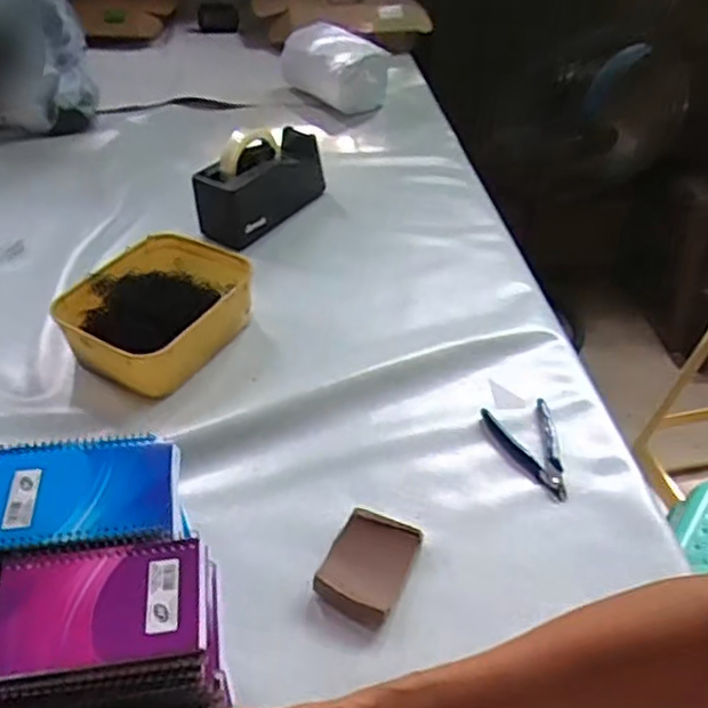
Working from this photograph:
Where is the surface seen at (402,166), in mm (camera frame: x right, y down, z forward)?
(81, -313, 1151)

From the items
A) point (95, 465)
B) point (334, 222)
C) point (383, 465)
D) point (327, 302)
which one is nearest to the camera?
point (95, 465)

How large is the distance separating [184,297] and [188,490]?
266mm

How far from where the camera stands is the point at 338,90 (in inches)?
53.00

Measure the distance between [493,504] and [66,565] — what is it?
369 millimetres

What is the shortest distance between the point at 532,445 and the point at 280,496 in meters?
0.25

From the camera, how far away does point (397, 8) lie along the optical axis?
65.87 inches

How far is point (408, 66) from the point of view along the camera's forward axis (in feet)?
5.06

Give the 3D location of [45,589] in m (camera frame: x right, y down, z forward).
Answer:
(-0.208, 0.159, 0.458)

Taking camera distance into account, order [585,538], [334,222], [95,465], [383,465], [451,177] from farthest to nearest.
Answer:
[451,177] → [334,222] → [383,465] → [585,538] → [95,465]

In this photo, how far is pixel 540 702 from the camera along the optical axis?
34.2 cm

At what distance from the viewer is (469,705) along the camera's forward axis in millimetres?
347

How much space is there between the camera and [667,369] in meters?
2.33

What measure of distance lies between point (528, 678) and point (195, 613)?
21.2 centimetres

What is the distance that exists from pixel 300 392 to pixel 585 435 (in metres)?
0.30

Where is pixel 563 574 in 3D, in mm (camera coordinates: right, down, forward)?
(176, 186, 576)

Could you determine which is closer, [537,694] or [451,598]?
[537,694]

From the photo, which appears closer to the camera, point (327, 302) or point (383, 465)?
point (383, 465)

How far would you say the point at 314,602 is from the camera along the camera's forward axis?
22.05 inches

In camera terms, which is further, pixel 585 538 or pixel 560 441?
pixel 560 441

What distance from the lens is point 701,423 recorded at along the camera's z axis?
175.0cm

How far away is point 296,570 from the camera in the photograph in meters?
0.58

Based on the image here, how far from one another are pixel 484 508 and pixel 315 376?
245mm
